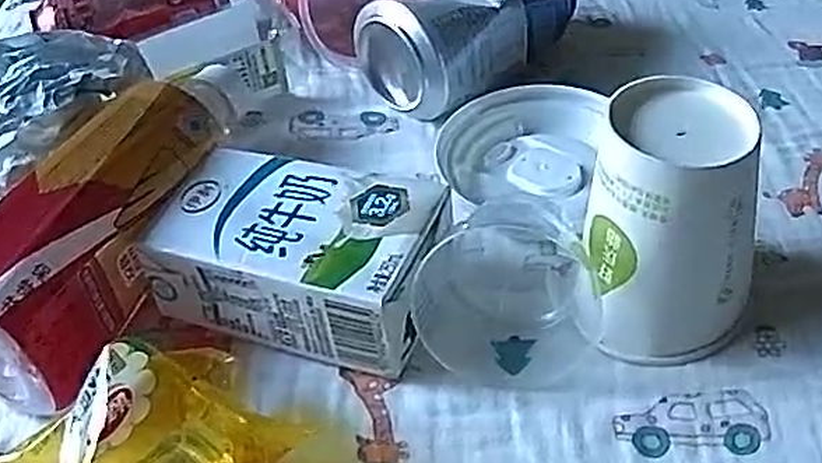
The paper cup located at (668,235) width? Answer in cm.
5.6
How long do you think the paper cup located at (668,235) is? Answer in cm.
10.2
How wide must the gripper open to fit around the milk carton located at (288,253)? Answer in cm.
7.3
